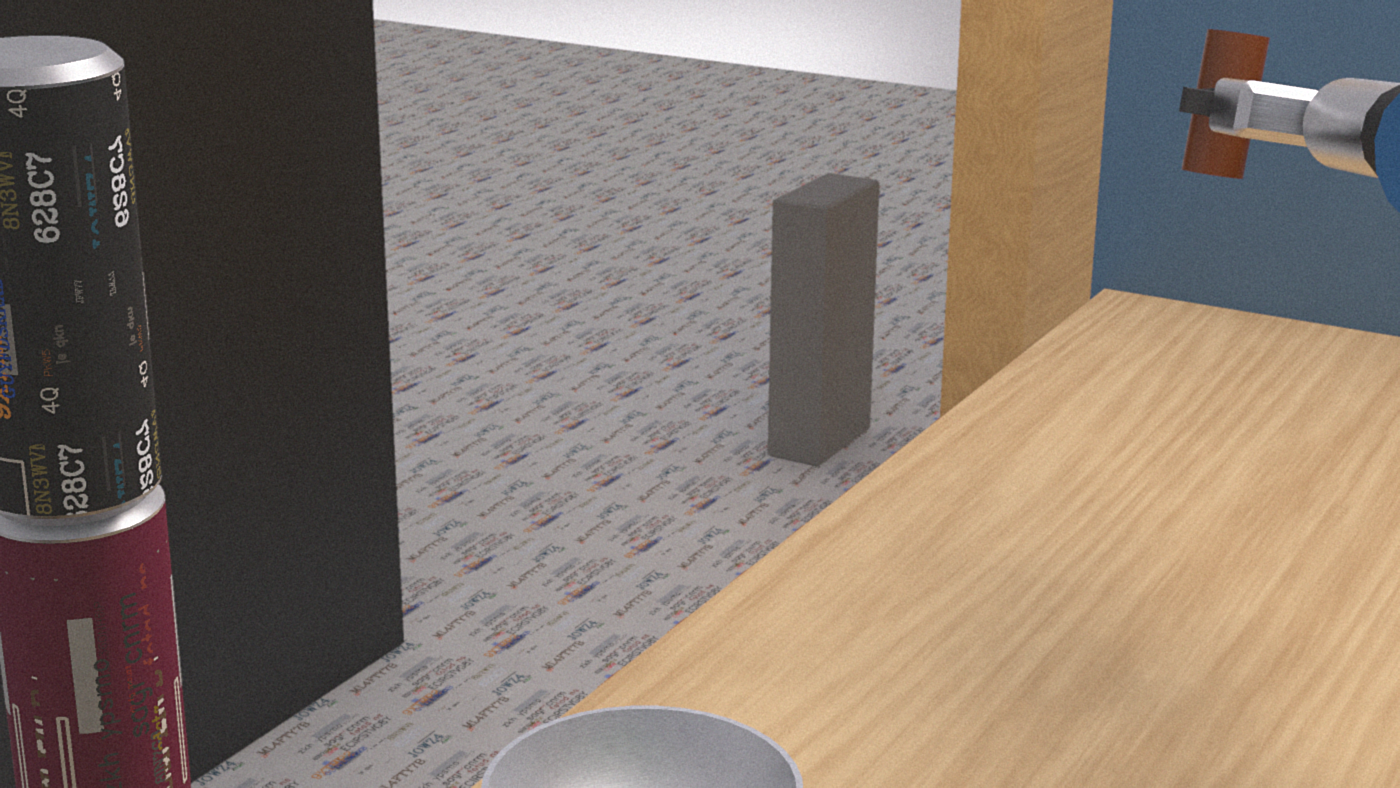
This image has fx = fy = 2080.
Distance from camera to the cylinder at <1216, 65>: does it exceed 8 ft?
No

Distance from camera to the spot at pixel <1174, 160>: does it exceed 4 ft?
Yes

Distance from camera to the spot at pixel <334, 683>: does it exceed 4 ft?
Yes

